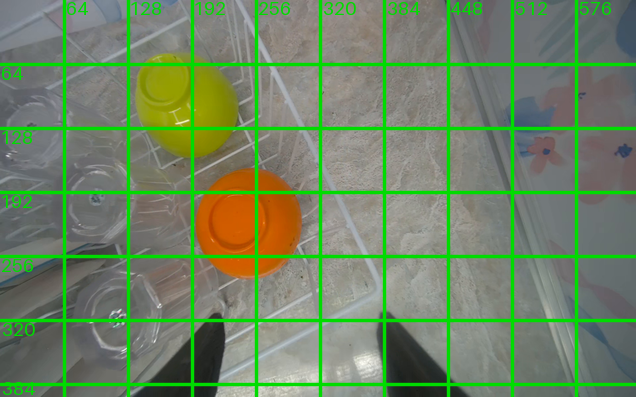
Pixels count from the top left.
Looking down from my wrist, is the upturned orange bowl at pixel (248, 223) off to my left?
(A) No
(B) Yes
B
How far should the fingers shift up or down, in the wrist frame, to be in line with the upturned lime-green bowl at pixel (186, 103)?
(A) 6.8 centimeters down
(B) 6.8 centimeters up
B
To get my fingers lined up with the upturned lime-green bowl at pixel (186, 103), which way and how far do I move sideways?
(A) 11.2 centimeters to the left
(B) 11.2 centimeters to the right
A
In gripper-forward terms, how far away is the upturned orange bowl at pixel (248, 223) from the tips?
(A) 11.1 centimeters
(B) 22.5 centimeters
A
